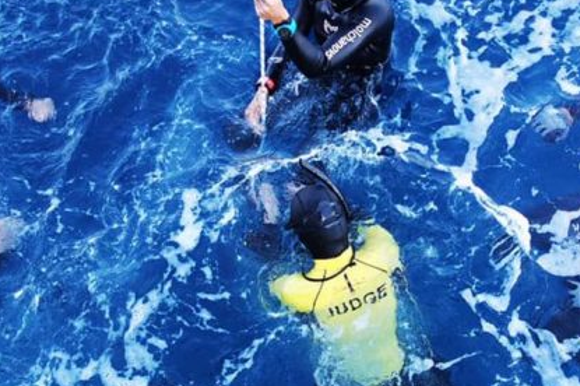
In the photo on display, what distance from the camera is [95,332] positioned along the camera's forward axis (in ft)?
19.2

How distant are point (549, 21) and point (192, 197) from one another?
4738 millimetres

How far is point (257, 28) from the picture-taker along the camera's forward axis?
812cm

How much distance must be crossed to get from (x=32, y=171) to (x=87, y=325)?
195cm

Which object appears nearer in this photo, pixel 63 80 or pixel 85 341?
pixel 85 341

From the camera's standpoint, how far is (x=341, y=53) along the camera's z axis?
6118 mm

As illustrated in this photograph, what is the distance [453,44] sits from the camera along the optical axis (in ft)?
26.0

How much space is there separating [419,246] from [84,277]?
120 inches

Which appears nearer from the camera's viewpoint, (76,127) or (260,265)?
(260,265)

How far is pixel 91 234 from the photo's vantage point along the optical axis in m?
6.50

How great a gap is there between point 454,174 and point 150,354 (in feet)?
11.1

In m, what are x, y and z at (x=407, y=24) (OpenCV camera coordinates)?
(1.40, -2.00, 8.10)

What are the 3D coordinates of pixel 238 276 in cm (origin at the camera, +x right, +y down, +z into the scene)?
(-46, 74, 609)

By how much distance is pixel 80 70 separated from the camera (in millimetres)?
7847

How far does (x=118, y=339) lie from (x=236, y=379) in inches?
43.1

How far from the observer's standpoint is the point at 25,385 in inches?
222

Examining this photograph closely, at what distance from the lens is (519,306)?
589 centimetres

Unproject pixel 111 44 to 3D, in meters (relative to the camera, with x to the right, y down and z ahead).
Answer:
(-2.07, -1.72, 8.06)

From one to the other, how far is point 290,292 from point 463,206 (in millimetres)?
2359

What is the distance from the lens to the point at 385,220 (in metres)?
6.40

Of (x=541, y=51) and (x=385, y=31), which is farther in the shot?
(x=541, y=51)
